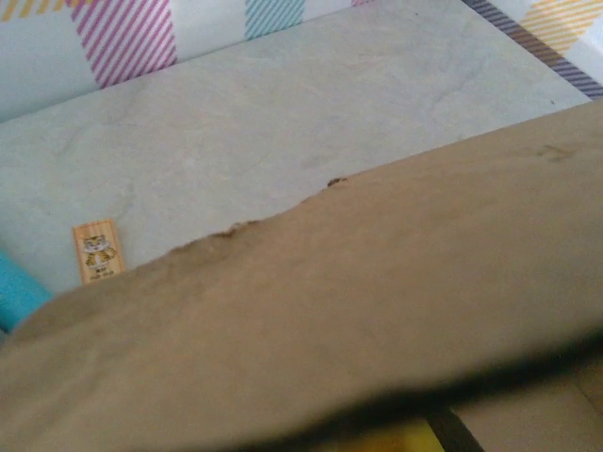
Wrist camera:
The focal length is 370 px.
Of the point at (170, 24) and the small card at pixel (98, 250), the one sitting further away is the point at (170, 24).
Along the camera's viewing axis, the point at (426, 80) is 46 centimetres out.
In the real scene, the point at (44, 158) and the point at (426, 80) are separated by 42 centimetres, point to point.
